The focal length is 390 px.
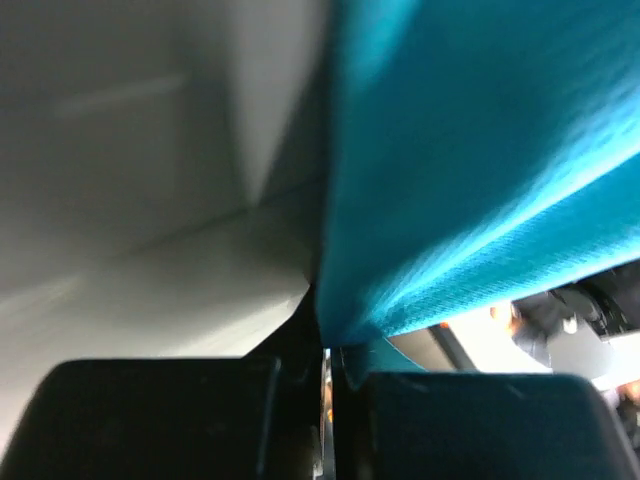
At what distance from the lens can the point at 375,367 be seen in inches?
1.34

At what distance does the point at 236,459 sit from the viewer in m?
0.03

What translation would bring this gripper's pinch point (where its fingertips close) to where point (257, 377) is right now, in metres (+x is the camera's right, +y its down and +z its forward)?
(-0.007, -0.007, -0.115)

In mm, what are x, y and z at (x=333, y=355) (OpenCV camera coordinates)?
(2, 24, 83)

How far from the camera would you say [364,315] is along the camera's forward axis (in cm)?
10.4

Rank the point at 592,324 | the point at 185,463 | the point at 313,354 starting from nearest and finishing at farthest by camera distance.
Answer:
the point at 185,463 → the point at 313,354 → the point at 592,324

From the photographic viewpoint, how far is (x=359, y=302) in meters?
0.11

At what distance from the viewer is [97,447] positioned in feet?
0.10

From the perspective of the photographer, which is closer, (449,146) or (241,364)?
(241,364)

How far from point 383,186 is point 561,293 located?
39.6 cm

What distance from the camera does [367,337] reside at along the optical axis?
0.298 ft

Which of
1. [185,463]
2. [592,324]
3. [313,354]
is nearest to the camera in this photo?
[185,463]

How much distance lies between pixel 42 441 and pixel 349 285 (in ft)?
0.27

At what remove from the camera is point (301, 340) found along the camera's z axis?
8.9 centimetres

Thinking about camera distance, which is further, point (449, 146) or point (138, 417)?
point (449, 146)

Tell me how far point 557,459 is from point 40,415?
4.1 cm

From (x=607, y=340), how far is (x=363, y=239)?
0.41m

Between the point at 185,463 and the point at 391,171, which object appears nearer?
the point at 185,463

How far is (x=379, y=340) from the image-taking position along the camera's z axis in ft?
0.29

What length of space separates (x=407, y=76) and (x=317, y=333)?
6.0 cm

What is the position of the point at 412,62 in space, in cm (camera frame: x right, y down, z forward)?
(1.7, -3.4, 7.4)

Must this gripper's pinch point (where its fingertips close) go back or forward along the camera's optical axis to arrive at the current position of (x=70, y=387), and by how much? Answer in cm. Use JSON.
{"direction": "back", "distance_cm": 11.6}

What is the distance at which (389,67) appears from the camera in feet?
0.24

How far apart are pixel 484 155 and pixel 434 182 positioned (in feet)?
0.04

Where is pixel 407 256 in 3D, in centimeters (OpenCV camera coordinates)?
(2.2, 0.4, 10.4)

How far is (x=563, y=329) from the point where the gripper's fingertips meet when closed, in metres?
0.37

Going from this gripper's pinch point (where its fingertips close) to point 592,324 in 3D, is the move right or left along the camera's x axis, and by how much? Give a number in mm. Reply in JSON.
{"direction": "right", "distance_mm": 272}
